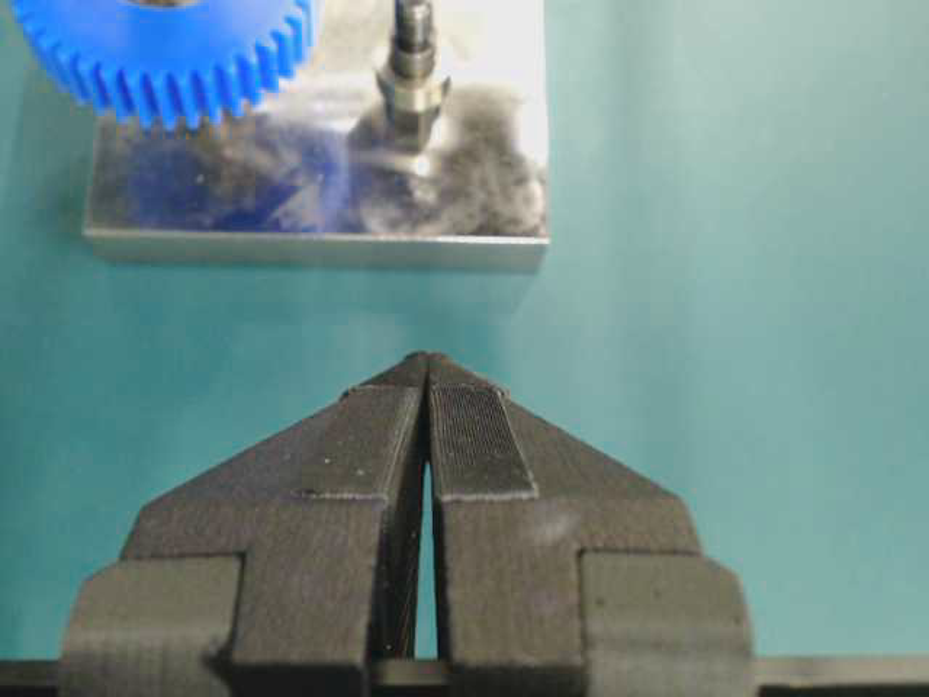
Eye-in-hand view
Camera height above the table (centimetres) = 30
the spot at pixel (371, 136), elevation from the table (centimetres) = 2
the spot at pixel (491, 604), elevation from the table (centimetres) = 23
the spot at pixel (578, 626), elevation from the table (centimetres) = 23
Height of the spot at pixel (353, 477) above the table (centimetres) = 22
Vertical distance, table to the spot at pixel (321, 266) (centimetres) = 0
